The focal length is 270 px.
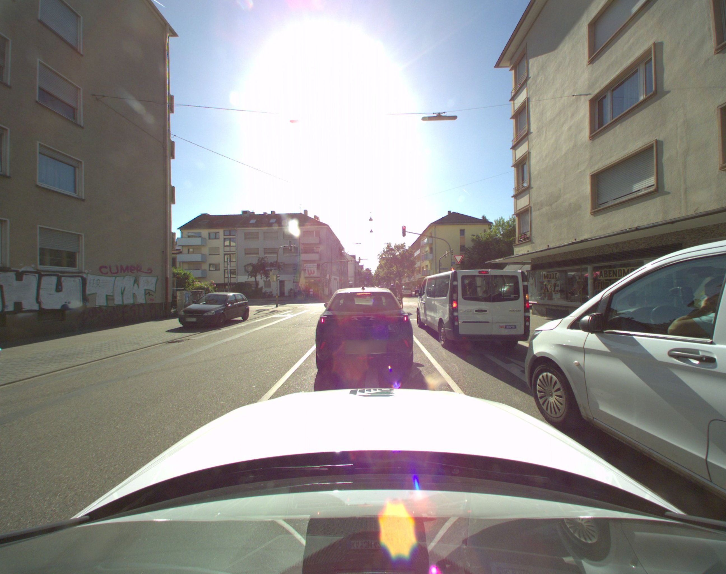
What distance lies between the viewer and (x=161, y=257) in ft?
46.4

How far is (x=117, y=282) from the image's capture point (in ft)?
38.6

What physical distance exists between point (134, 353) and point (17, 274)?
550cm

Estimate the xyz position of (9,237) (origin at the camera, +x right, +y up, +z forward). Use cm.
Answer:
(-1090, 143, 826)

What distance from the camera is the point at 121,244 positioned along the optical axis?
39.1 feet

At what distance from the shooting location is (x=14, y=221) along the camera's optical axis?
835cm

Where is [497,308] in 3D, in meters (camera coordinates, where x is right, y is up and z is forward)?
(2.98, -0.52, 6.26)

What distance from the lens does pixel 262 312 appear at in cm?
1768

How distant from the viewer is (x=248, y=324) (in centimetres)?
1225

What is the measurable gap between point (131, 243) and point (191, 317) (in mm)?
5030

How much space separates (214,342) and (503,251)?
38.3 meters

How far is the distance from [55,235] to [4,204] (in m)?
1.56

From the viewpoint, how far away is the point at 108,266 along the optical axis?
445 inches

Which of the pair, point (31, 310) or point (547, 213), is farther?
point (547, 213)

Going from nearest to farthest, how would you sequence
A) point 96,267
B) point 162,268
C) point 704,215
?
1. point 704,215
2. point 96,267
3. point 162,268

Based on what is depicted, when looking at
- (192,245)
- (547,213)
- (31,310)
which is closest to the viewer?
(31,310)

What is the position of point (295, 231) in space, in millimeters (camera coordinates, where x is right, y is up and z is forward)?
(-12654, 9255, 47598)

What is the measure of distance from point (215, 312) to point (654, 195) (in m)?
15.6

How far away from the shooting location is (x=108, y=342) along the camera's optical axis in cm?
817

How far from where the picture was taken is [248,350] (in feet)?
22.6

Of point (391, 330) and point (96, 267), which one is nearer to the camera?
point (391, 330)

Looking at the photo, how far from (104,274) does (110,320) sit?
1885 millimetres

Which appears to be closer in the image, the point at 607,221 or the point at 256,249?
the point at 607,221
